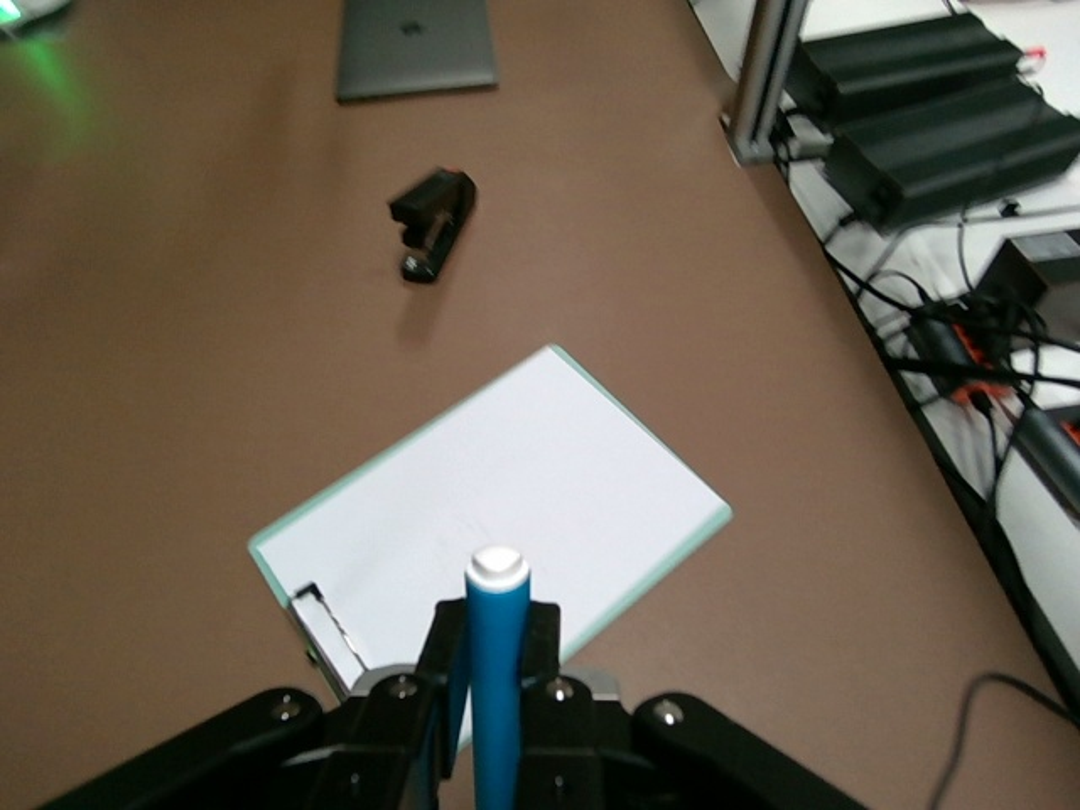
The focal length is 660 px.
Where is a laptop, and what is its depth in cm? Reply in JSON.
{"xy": [402, 46], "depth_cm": 89.8}
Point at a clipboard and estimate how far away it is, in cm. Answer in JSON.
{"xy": [537, 464], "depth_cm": 53.4}
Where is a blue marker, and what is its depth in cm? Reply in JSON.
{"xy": [496, 574], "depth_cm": 15.8}
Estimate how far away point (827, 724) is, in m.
0.421
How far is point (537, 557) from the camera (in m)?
0.489
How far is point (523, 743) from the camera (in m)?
0.102
